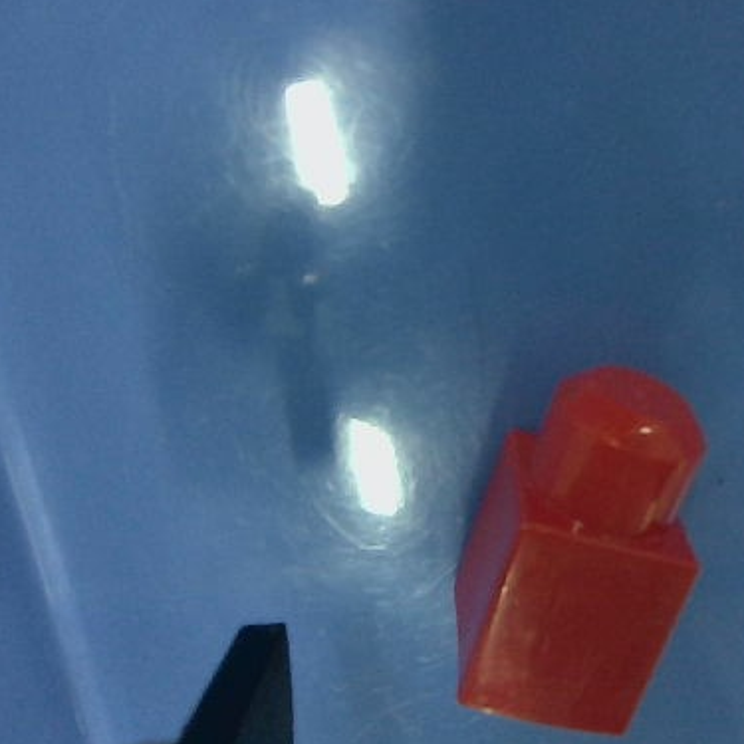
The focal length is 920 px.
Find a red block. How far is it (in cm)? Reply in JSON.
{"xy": [578, 574], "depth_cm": 15.1}
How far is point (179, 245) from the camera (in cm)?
15.5
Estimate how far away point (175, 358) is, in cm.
16.2
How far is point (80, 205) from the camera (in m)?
0.151
